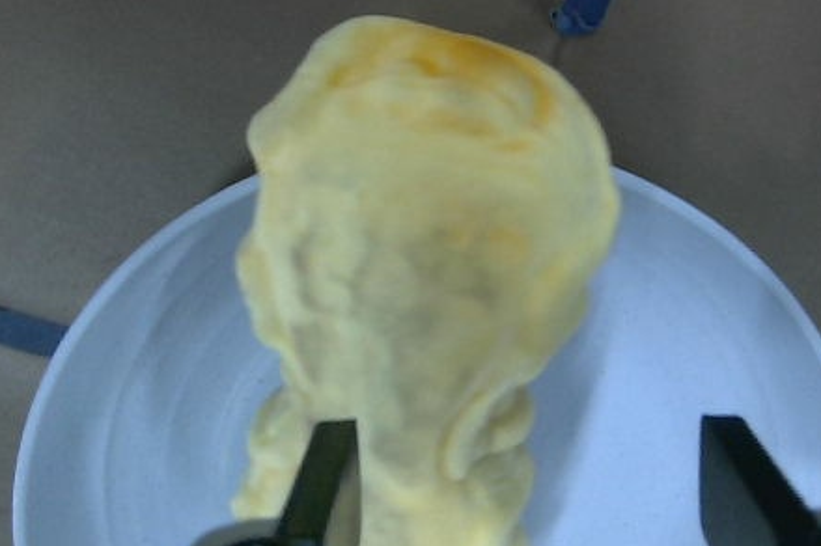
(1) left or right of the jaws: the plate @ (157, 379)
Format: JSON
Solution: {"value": "left"}
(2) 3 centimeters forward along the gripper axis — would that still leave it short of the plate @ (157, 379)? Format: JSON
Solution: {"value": true}
